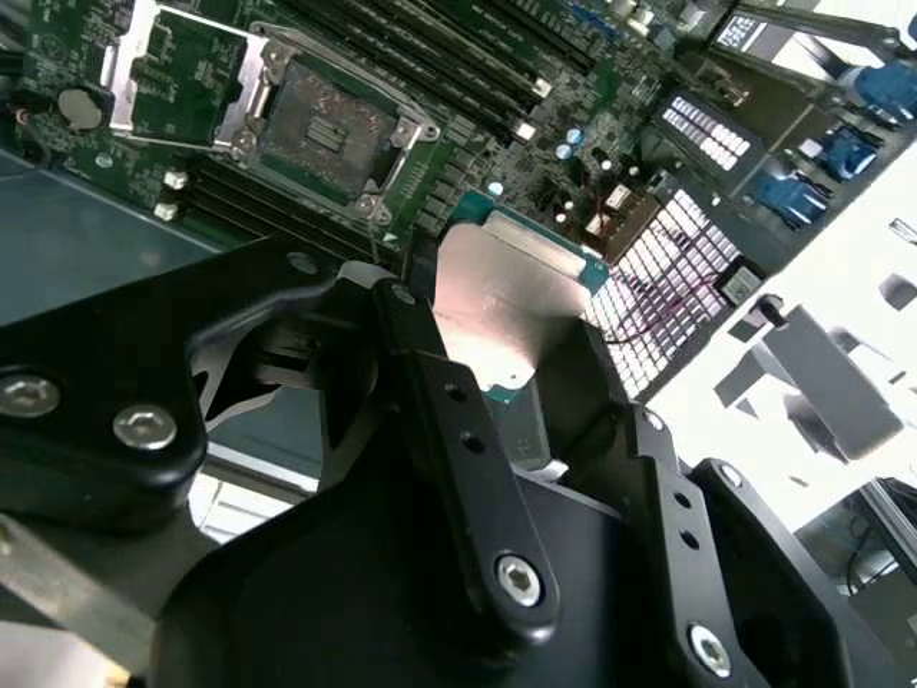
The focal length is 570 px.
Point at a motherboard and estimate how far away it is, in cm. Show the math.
Position in the image: (338, 125)
Edges: (39, 133), (638, 133)
Apparent size = 638 - 39 = 599 px
Physical size ≈ 31.7 cm
Depth = focal length · physical size / apparent size = 570 · 31.7 / 599 = 30.2 cm
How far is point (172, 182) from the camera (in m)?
0.295
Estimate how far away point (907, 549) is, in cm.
119.7
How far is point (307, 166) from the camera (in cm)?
30.7
